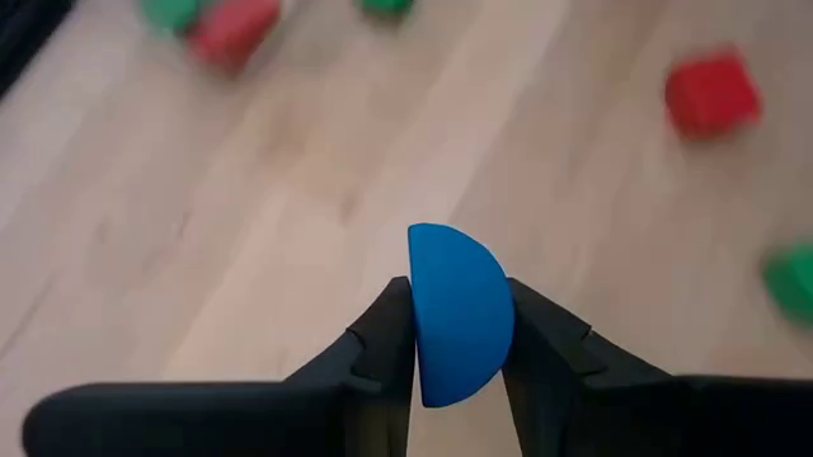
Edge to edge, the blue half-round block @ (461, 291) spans 2.0 cm.
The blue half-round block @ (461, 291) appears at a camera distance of 8.6 cm.
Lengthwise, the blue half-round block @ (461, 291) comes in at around 3.4 cm.
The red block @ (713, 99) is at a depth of 19.8 cm.
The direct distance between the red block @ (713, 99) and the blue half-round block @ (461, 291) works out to 19.3 cm.
